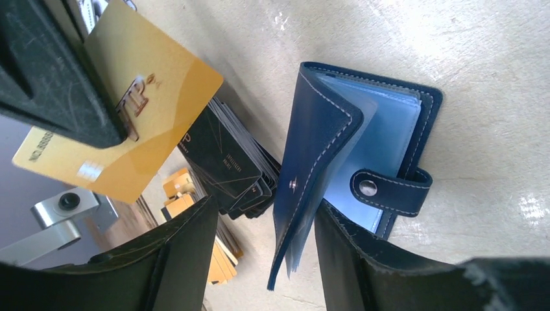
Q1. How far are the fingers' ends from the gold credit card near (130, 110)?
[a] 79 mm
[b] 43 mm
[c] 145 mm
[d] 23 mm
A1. [a] 79 mm

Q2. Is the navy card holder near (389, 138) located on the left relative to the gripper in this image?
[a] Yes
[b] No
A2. [b] No

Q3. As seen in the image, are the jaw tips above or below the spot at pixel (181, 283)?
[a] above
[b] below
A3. [a] above

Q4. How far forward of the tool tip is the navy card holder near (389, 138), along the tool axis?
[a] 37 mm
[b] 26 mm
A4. [b] 26 mm

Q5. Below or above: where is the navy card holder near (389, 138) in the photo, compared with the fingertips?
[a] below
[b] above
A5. [b] above

